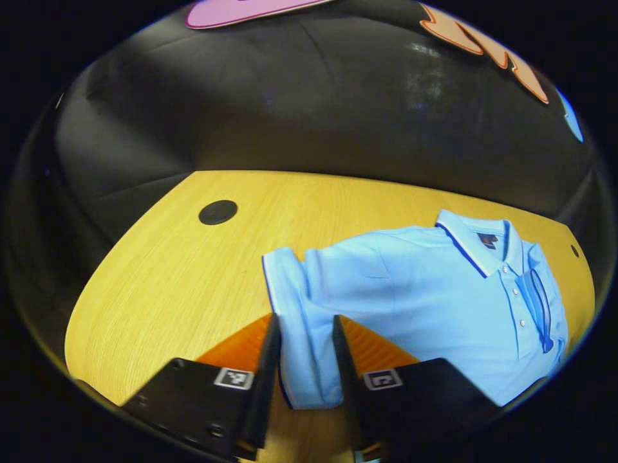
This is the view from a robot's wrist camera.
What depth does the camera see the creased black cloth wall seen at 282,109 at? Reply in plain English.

The creased black cloth wall seen at 282,109 sits 0.232 meters from the camera.

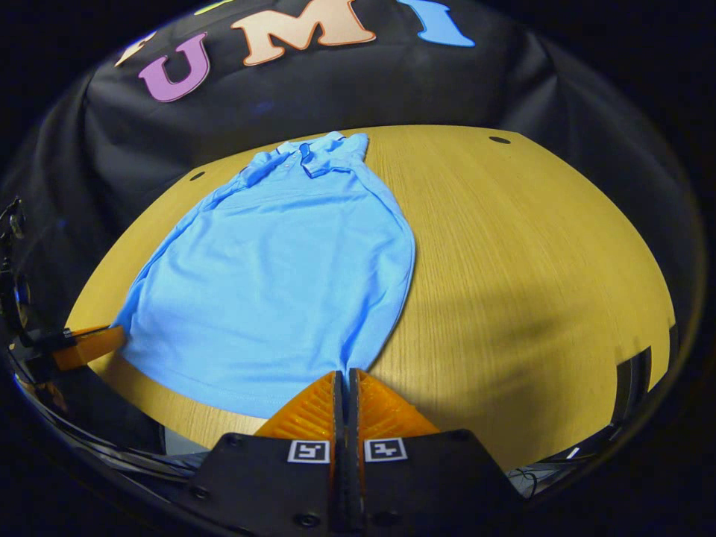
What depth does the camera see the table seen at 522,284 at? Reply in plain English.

The table seen at 522,284 sits 0.179 meters from the camera.

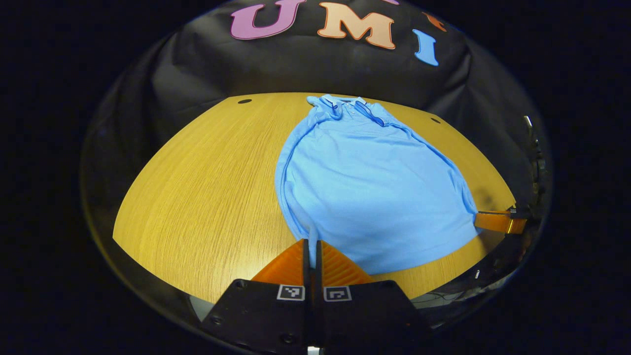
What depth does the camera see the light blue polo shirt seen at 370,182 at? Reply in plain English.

The light blue polo shirt seen at 370,182 sits 0.211 meters from the camera.

